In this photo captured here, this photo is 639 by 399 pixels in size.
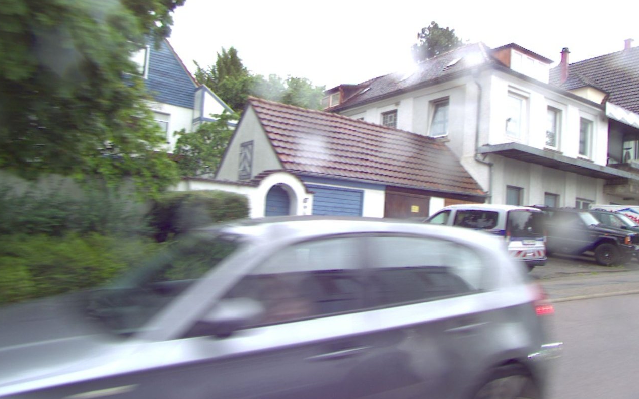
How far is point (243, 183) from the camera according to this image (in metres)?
12.5

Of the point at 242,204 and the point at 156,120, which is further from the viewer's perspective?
the point at 156,120

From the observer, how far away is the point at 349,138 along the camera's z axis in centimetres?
1721

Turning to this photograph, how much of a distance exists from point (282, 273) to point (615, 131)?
1133 inches

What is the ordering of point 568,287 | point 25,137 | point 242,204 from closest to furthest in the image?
1. point 25,137
2. point 568,287
3. point 242,204

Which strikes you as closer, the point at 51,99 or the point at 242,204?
the point at 51,99

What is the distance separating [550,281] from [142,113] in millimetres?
19891

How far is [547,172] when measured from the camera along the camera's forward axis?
70.7 ft

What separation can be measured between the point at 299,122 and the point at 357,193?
9.87 feet

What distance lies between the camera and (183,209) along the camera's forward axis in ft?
26.4

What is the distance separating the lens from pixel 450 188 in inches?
703

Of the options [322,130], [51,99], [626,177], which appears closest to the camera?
[51,99]

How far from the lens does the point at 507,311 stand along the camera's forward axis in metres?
2.96

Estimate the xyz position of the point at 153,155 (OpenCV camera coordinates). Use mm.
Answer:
(-7527, -1920, 22785)

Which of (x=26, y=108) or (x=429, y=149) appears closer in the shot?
(x=26, y=108)

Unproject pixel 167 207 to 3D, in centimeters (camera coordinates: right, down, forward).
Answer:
(-241, 12, 795)

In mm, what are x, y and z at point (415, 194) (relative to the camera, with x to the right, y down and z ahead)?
(3310, -168, 16976)

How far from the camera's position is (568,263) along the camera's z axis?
15.2m

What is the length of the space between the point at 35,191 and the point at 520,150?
16129 millimetres

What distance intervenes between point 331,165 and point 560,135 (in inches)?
498

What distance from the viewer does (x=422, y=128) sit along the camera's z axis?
21.5 meters

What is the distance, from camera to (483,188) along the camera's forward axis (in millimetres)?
19015

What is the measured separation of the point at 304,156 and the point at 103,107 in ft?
20.4
